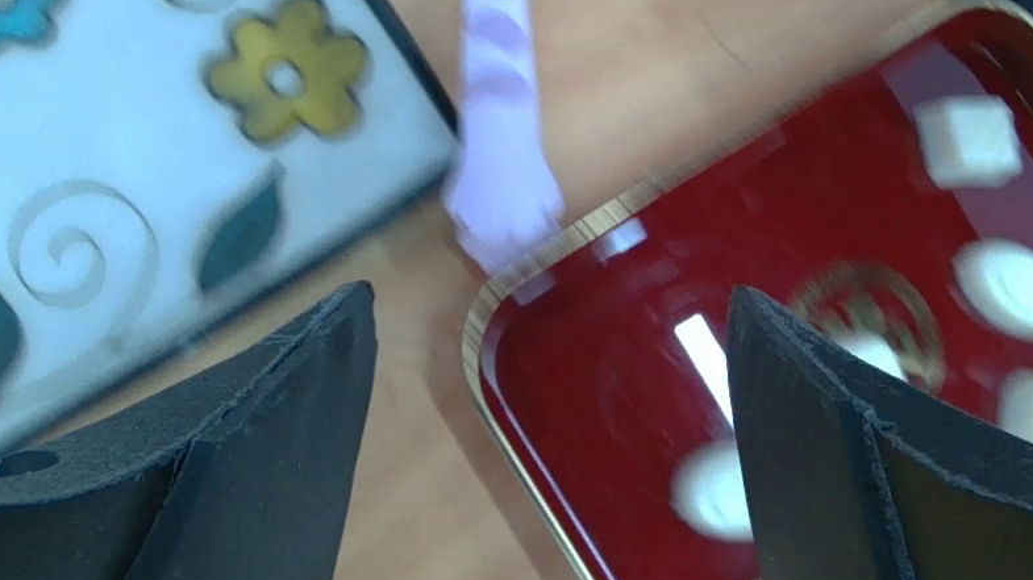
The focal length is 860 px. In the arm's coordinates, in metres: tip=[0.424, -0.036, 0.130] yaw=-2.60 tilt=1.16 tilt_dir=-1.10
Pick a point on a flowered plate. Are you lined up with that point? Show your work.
Flowered plate: pixel (71, 96)
Spot straight below the gripper: (495, 370)
Error right in the image ≈ -0.127 m
Error up in the image ≈ 0.075 m
Image right, in the arm's axes = (cos(yaw), sin(yaw)) = (cos(-2.60), sin(-2.60)) = (-0.857, -0.516)
Image up, in the arm's axes = (-sin(yaw), cos(yaw)) = (0.516, -0.857)
Move = error right × image right + error up × image up = -0.127 × (-0.857, -0.516) + 0.075 × (0.516, -0.857) = (0.148, 0.001) m
Target = tip + move = (0.424, -0.036) + (0.148, 0.001) = (0.572, -0.035) m
Distance to move = √(0.148² + 0.001²) = 0.148 m
Lined up (within 0.02 m)? 0.148 ≥ 0.02, so no
